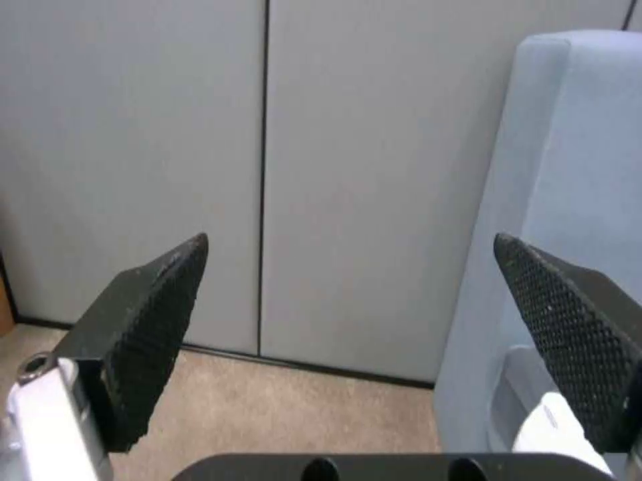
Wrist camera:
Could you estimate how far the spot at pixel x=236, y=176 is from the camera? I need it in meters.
0.587
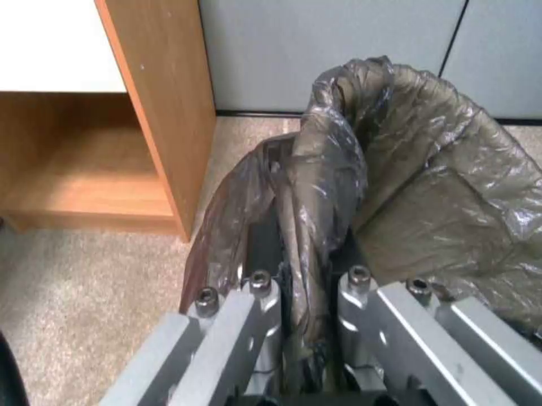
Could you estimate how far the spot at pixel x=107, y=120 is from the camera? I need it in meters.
0.682
